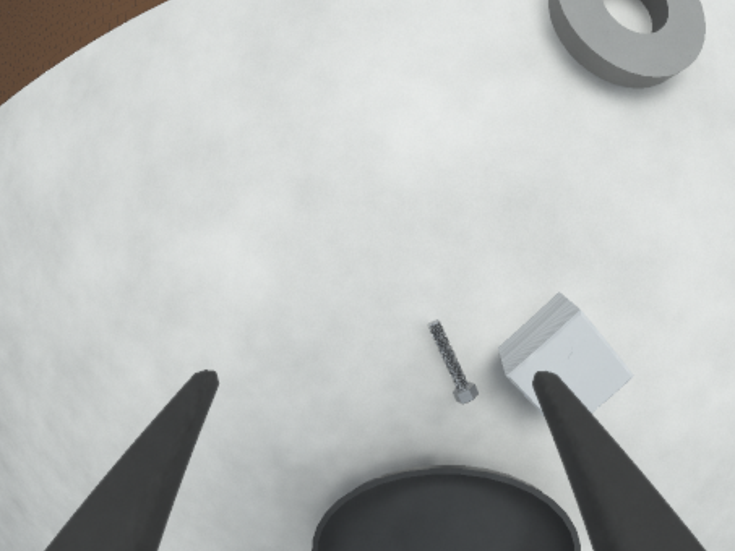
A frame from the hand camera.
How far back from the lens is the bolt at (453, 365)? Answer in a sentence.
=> The distance between the lens and the bolt at (453, 365) is 7.1 inches.
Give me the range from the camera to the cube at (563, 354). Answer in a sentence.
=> The cube at (563, 354) lies at roughly 5.5 inches from the camera.
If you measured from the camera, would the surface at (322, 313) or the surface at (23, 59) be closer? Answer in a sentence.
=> The surface at (322, 313) and the surface at (23, 59) differ in depth, and the closer of them is the surface at (322, 313).
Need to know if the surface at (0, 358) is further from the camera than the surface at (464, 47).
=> Yes.
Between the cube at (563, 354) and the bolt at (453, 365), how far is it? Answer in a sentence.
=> The segment joining the bolt at (453, 365) and the cube at (563, 354) has a length of 2.0 inches.
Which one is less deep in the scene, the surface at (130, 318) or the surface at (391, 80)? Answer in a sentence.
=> The nearer to the camera, of the surface at (130, 318) and the surface at (391, 80), is the surface at (391, 80).
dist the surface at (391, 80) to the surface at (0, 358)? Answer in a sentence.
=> The distance of the surface at (391, 80) from the surface at (0, 358) is about 14.4 inches.
